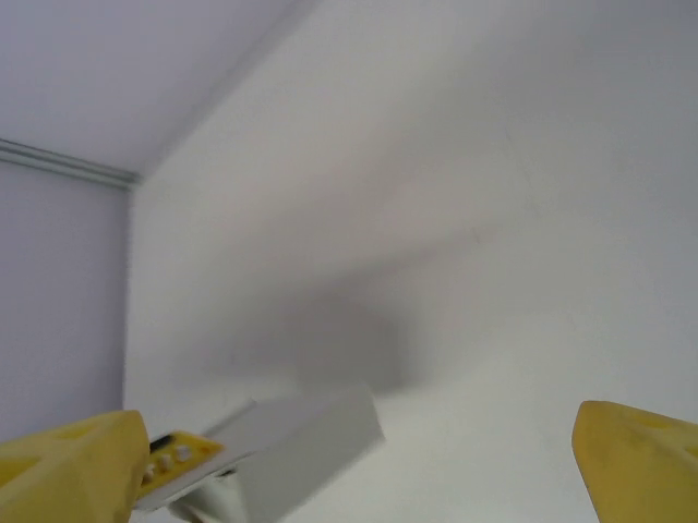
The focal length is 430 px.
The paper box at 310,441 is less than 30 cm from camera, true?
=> yep
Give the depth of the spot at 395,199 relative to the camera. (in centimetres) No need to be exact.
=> approx. 35 cm
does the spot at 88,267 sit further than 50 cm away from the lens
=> yep
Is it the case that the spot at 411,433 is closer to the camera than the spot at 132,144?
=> yep
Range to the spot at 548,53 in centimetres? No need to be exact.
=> approx. 27 cm
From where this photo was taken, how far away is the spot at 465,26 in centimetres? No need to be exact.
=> approx. 32 cm
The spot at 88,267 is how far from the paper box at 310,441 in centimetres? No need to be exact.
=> approx. 70 cm
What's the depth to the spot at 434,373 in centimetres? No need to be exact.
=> approx. 30 cm
